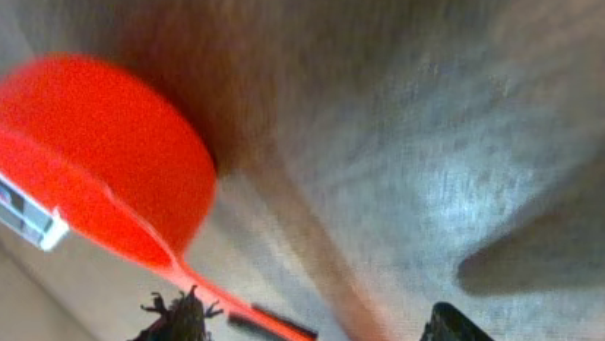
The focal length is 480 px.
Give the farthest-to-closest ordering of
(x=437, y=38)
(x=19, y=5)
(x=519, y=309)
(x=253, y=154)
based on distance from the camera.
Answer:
(x=19, y=5) > (x=253, y=154) > (x=519, y=309) > (x=437, y=38)

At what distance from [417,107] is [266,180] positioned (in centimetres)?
5.2

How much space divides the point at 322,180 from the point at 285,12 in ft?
0.12

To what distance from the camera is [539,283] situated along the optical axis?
81 millimetres

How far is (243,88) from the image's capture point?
9.6 centimetres

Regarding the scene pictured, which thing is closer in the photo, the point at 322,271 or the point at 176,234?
the point at 176,234

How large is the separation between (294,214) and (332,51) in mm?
54

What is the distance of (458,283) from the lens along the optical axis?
0.10 metres

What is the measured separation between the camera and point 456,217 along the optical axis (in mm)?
83

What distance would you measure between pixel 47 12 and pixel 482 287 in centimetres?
12.8

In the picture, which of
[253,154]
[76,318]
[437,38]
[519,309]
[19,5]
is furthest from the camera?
[76,318]

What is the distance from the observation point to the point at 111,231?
0.452ft

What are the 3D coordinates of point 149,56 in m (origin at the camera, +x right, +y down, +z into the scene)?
(-0.035, -0.027, 0.111)

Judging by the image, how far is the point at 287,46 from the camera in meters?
0.08

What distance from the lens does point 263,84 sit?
0.09 m

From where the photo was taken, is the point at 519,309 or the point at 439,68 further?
the point at 519,309

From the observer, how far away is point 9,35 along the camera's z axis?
6.21 inches

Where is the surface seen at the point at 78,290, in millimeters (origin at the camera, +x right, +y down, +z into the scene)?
(-264, 141, 574)

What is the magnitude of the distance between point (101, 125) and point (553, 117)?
0.09m

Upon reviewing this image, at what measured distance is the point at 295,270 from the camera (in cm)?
14.1

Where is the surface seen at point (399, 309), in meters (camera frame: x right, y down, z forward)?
(0.024, 0.034, 0.119)

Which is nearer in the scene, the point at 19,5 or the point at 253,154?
the point at 253,154

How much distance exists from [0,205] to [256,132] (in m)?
0.26
